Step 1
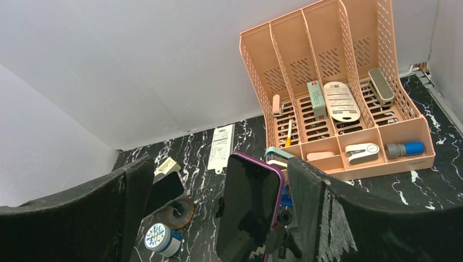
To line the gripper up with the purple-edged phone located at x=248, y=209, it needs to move 2.6 centimeters to the right.
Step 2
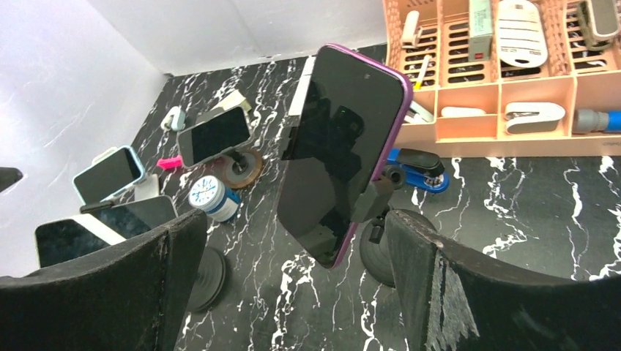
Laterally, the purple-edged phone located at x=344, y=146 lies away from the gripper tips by 2.9 centimeters to the right.
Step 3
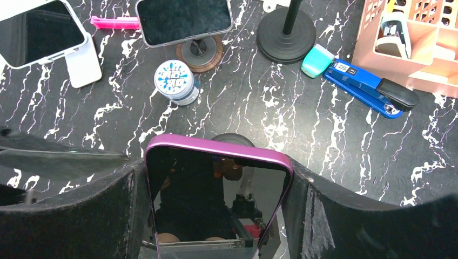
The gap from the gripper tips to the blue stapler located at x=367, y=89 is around 35.7 centimeters.
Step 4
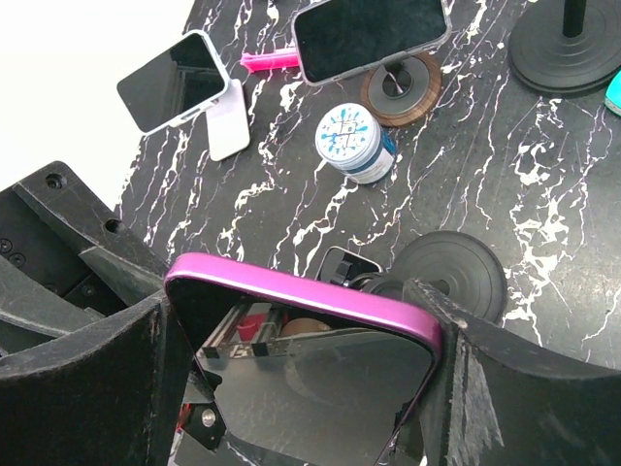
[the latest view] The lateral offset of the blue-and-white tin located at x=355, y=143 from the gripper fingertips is 4.0 centimeters to the right.
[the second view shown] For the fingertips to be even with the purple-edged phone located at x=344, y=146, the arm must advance 5.6 centimeters.
